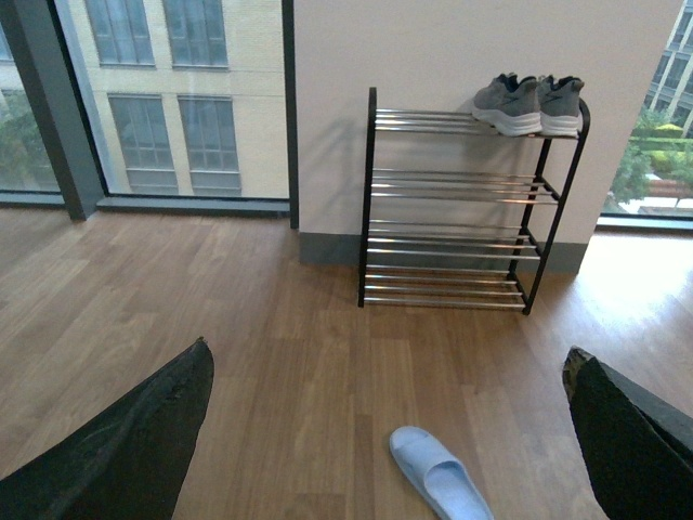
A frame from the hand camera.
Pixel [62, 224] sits 61.1 in from the camera.
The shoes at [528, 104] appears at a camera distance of 33.6 in.
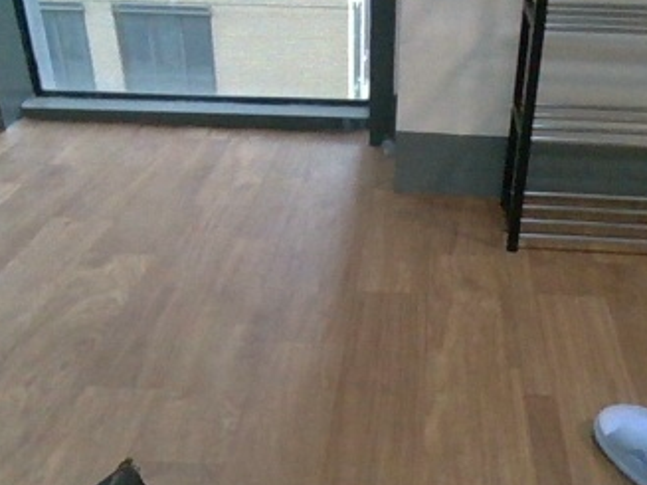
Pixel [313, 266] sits 48.8 in from the camera.
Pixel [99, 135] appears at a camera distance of 71.9 in.
